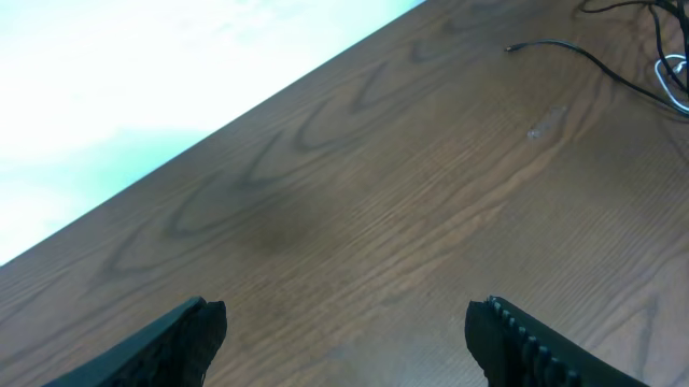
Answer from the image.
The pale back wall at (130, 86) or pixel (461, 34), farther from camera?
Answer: It's pixel (461, 34).
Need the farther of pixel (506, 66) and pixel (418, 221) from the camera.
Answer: I think pixel (506, 66).
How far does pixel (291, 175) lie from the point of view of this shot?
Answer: Somewhere near 0.484 m.
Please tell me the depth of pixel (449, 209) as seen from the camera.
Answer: I'd estimate 0.448 m.
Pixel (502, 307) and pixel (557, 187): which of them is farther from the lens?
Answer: Looks like pixel (557, 187).
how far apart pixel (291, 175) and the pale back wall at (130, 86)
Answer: roughly 0.215 m
